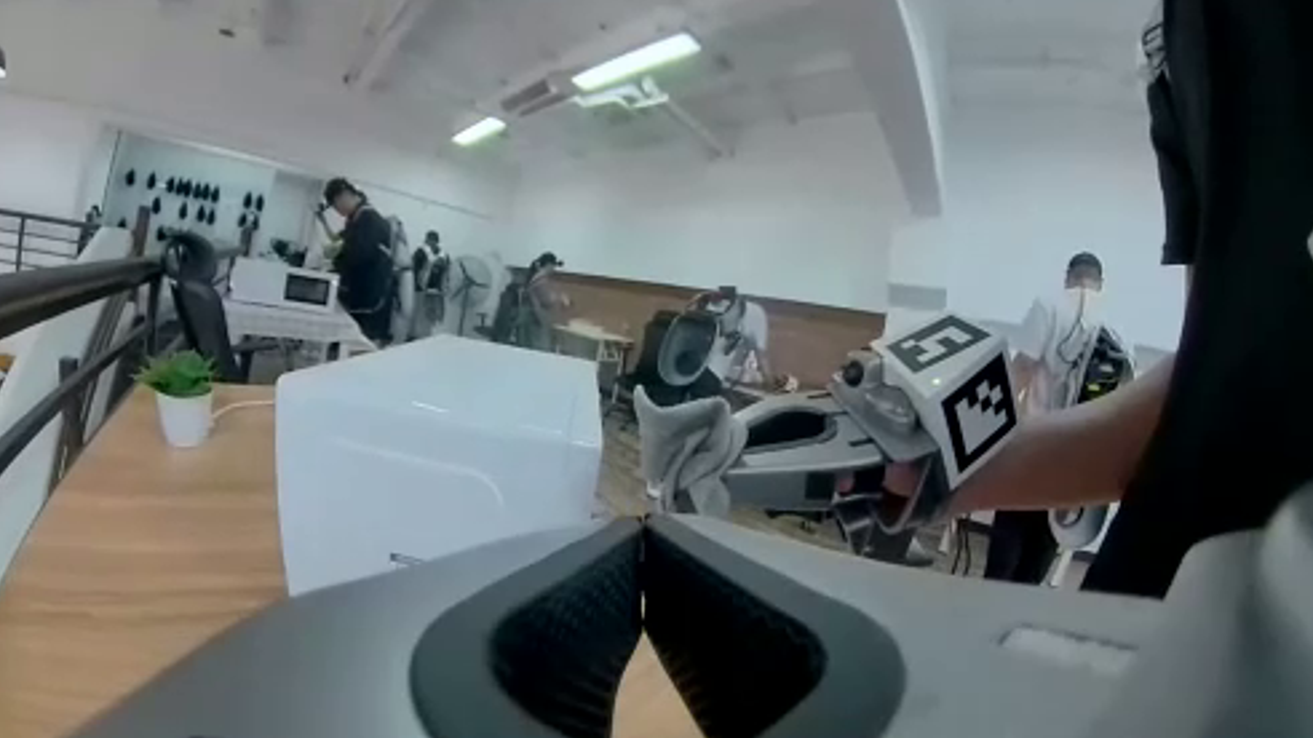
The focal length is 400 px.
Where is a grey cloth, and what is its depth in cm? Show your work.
Pixel: (691, 442)
Opposite edges: (641, 448), (737, 460)
Span in pixels = sqrt((737 - 641)^2 + (460 - 448)^2) = 97 px
True span: about 5.2 cm
Depth = focal length * true span / span in pixels = 400 * 5.2 / 97 = 21.4 cm
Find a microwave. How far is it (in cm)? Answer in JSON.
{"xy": [268, 276], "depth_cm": 187.6}
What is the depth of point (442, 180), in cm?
539.3
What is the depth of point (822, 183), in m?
3.18
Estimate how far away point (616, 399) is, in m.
4.37
